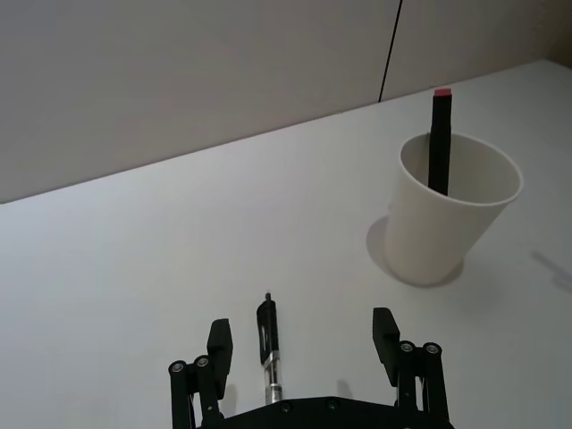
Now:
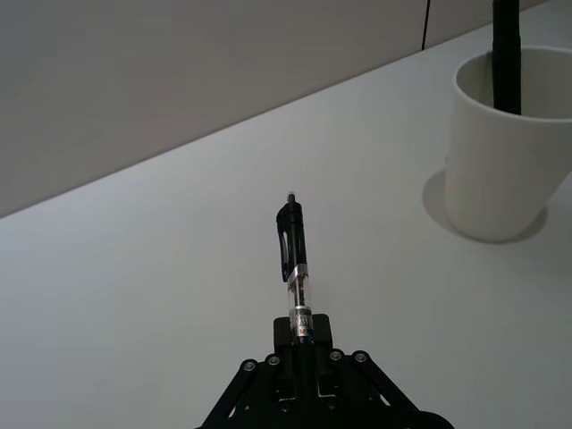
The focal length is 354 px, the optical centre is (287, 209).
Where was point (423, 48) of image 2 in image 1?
[379, 100]
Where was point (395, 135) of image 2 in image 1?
[348, 179]
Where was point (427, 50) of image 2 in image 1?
[383, 103]
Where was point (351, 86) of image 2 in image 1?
[314, 127]
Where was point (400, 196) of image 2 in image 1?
[348, 236]
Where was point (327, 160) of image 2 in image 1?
[287, 196]
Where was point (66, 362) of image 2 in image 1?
[20, 375]
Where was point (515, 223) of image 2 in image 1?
[437, 272]
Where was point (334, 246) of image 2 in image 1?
[287, 278]
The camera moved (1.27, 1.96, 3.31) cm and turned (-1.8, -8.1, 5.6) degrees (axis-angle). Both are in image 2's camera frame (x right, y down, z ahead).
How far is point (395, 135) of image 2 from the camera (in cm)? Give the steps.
In image 1: (348, 179)
Lens distortion: small
With the camera's turn undone = (348, 179) rotated by (1.8, 8.1, -5.6) degrees = (397, 158)
Shift in y = 158 − 135 = 23 px
Pixels from centre = 158 − 209 = -51 px
Depth = (focal length × move down − pixels from centre × move ahead) ÷ shift = (354 × 1.96 − (-51) × 3.31) ÷ 23 = (693.84 − (-168.81)) ÷ 23 = 862.65 ÷ 23 = 37.5 cm
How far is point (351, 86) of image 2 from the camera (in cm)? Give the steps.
In image 1: (314, 127)
Lens distortion: small
With the camera's turn undone = (314, 127) rotated by (1.8, 8.1, -5.6) degrees = (357, 109)
Shift in y = 109 − 86 = 23 px
Pixels from centre = 109 − 209 = -100 px
Depth = (focal length × move down − pixels from centre × move ahead) ÷ shift = (354 × 1.96 − (-100) × 3.31) ÷ 23 = (693.84 − (-331)) ÷ 23 = 1024.84 ÷ 23 = 44.6 cm
